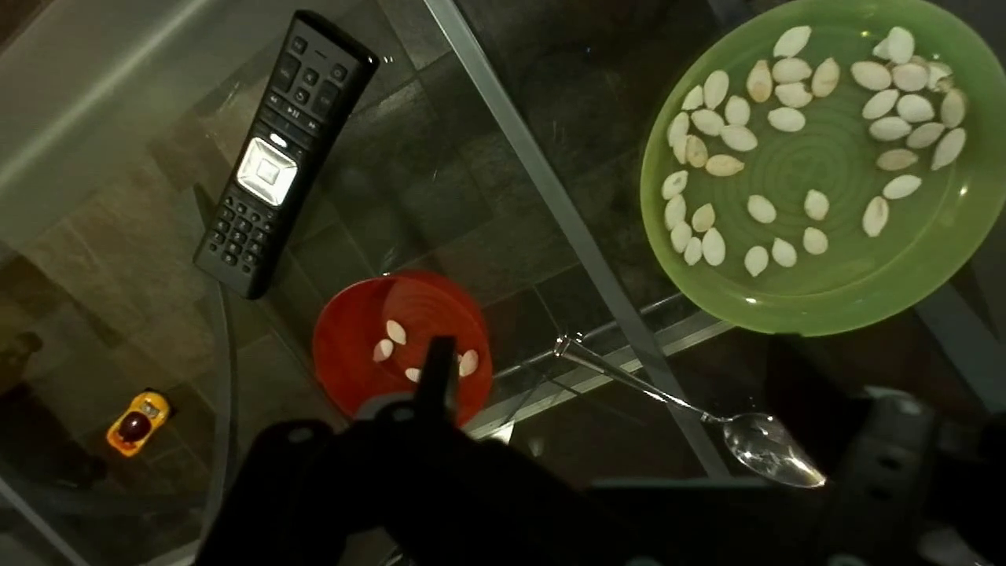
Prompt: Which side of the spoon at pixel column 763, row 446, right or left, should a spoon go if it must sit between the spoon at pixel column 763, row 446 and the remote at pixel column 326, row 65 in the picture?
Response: Left

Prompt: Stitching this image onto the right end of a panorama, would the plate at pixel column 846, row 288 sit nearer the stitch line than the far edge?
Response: No

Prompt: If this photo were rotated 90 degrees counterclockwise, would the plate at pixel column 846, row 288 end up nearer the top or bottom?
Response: Top

